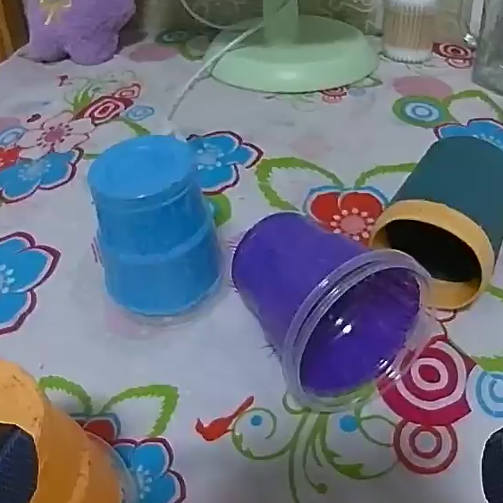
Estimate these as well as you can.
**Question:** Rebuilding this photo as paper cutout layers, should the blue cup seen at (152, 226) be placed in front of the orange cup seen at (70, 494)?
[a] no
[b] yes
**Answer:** [a] no

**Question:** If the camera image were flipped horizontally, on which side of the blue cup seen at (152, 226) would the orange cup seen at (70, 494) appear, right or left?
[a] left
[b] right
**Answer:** [b] right

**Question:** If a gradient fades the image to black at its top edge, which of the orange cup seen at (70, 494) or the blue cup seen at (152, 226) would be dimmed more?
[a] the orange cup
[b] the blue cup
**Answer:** [b] the blue cup

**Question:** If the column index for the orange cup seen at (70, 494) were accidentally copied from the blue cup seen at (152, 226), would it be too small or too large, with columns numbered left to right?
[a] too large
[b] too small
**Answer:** [a] too large

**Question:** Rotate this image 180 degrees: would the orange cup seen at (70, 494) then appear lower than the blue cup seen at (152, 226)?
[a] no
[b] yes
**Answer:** [a] no

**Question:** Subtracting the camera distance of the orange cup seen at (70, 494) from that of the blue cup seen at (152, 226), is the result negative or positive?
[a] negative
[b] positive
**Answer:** [b] positive

